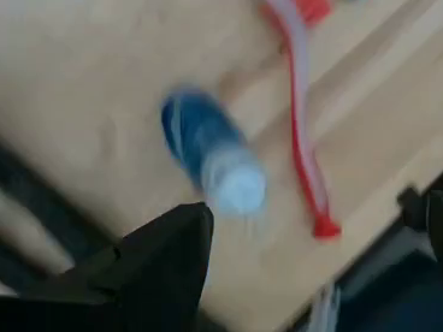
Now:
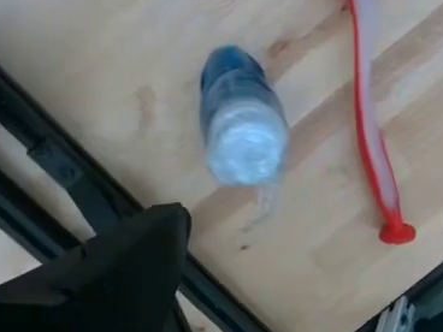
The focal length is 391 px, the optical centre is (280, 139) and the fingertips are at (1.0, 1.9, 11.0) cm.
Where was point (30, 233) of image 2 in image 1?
out of view
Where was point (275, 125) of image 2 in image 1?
[256, 166]
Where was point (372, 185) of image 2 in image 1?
[307, 195]
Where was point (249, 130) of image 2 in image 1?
[242, 175]
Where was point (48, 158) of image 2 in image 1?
[18, 193]
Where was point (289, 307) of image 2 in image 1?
[239, 304]
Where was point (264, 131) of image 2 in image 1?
[250, 173]
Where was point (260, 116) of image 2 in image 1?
[246, 161]
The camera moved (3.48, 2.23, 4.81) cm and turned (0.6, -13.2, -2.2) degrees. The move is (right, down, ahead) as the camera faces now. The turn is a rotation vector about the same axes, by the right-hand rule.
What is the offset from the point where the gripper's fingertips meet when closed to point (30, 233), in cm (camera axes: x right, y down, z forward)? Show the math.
Match in image 1: out of view, so can't triangulate
Depth by eye ≈ 27.2 cm
Right of the camera ≈ -17.6 cm
Down from the camera ≈ 6.7 cm
Offset = (right, down, depth) - fingertips = (-17.6, 6.7, 27.2) - (1.0, 1.9, 11.0) = (-18.6, 4.8, 16.2) cm
Between the fingers? no
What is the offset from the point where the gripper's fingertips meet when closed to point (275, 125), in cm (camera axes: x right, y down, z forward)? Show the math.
Match in image 1: (256, 166)
Lens distortion: small
With the camera's turn undone = (256, 166) rotated by (-0.6, 13.2, 2.2) degrees = (346, 171)
Disparity in x = 346 - 275 = 71 px
Pixels from centre = 346 - 280 = 66 px
Depth = (focal length · move right - pixels from centre · move ahead) / disparity = (391 · 3.48 - 66 · 4.81) / 71 = (1360.68 - 317.46) / 71 = 1043.22 / 71 = 14.7 cm
Right of the camera = (x - centre x) · depth / focal length = (275 - 280) · 14.7 / 391 = -0.2 cm
Down from the camera = (y - centre y) · depth / focal length = (125 - 139) · 14.7 / 391 = -0.5 cm
Offset = (right, down, depth) - fingertips = (-0.2, -0.5, 14.7) - (1.0, 1.9, 11.0) = (-1.2, -2.4, 3.7) cm
Between the fingers? no
